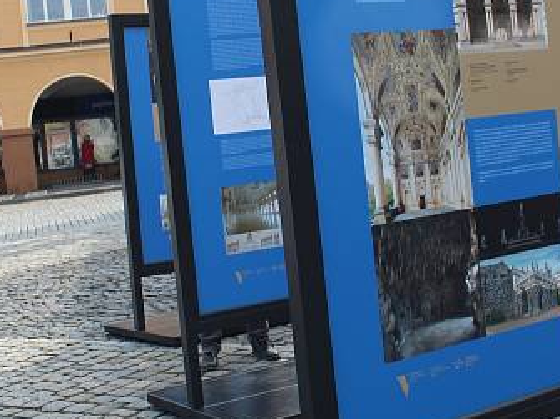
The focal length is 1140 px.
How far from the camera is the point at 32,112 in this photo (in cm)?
3407

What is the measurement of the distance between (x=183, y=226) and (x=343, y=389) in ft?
9.84

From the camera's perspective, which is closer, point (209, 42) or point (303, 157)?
point (303, 157)

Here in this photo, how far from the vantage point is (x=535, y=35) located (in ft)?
11.9

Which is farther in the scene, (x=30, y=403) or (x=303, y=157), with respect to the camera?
(x=30, y=403)

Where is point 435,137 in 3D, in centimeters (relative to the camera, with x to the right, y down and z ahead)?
(45, -21, 333)

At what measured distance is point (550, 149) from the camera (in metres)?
3.67

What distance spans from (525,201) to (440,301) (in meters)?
0.48

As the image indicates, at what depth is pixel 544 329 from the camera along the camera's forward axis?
363 cm

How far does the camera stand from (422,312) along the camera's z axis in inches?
130

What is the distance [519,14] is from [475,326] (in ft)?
3.25

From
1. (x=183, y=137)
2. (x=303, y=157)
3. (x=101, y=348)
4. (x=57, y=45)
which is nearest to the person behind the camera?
(x=303, y=157)

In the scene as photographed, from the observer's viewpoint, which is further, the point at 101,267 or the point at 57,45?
the point at 57,45

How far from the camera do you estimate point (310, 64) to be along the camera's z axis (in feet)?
9.97

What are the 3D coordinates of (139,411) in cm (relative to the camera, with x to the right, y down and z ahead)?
(-75, 108, 615)

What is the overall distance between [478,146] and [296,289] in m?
0.82

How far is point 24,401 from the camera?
6.58m

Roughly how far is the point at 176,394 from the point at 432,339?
312cm

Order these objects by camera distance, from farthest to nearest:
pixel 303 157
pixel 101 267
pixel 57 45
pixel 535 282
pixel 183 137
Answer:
pixel 57 45 → pixel 101 267 → pixel 183 137 → pixel 535 282 → pixel 303 157

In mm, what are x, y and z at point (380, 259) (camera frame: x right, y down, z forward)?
(279, 139, 3193)

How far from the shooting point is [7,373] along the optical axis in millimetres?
7440

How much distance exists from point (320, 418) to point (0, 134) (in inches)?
1245

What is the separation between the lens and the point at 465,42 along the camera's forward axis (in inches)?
134
